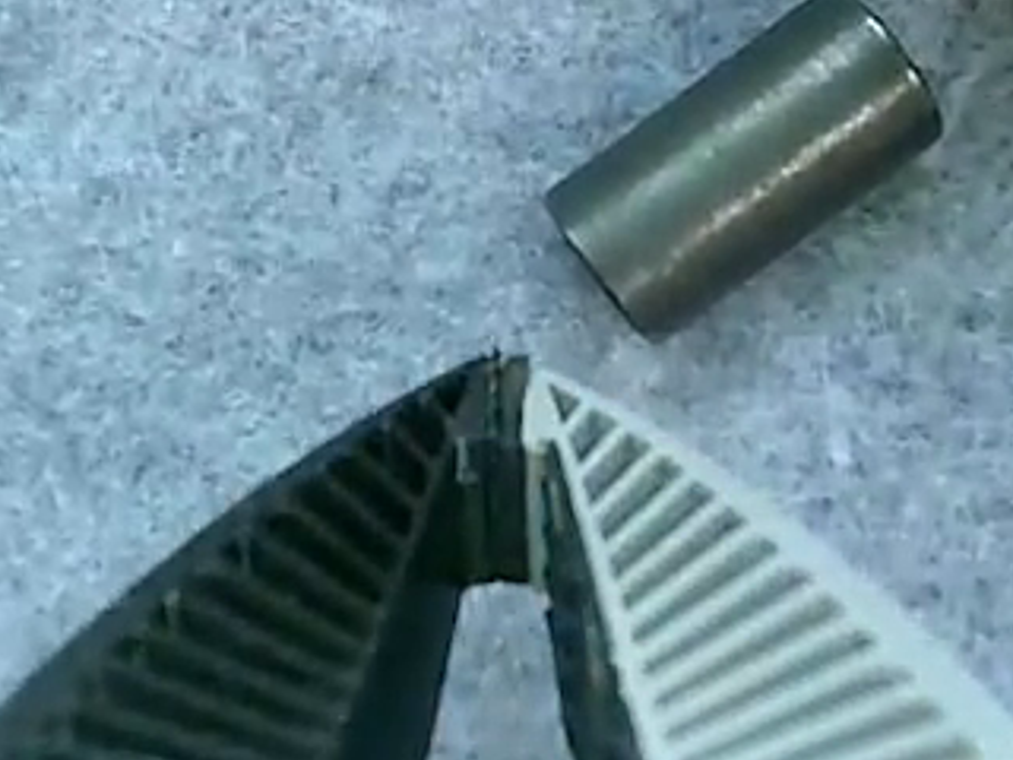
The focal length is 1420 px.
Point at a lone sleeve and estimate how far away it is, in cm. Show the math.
Position in the image: (748, 163)
Edges: (594, 273), (900, 48)
Size in the image = √((900 - 594)² + (273 - 48)²) = 380 px
True size ≈ 3.3 cm
Depth = focal length × true size / size in the image = 1420 × 3.3 / 380 = 12.3 cm
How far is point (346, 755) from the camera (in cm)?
8.6
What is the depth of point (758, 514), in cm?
10.3
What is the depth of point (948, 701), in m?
0.09
